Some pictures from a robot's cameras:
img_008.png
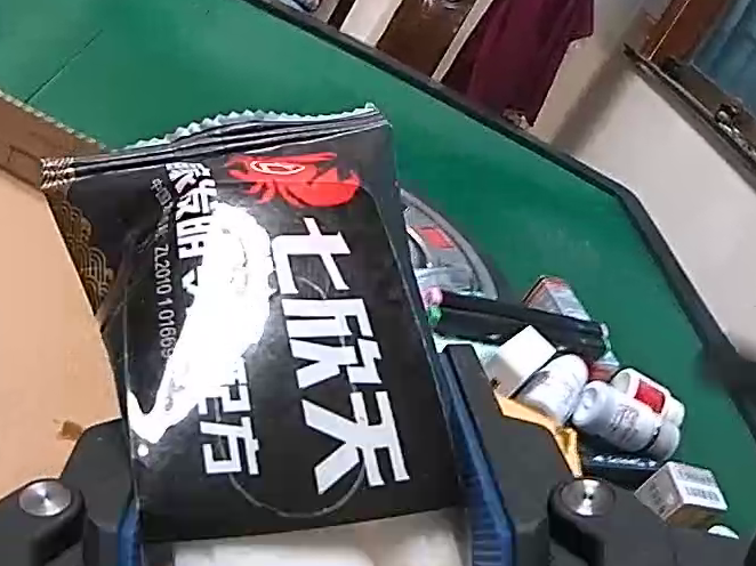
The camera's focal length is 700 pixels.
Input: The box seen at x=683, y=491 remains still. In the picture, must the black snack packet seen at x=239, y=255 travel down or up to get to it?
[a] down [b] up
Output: a
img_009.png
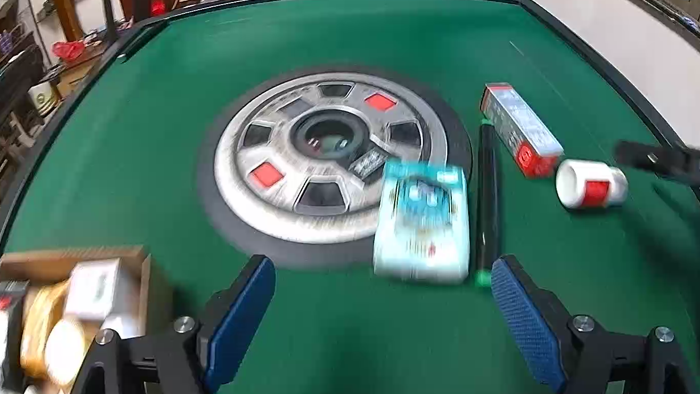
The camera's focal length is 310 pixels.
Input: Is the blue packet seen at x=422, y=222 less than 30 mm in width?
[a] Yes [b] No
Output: b
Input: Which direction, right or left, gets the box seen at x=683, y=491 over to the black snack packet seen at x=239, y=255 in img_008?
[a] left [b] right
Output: a
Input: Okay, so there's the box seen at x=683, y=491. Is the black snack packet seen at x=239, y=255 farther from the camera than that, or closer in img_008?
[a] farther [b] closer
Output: b
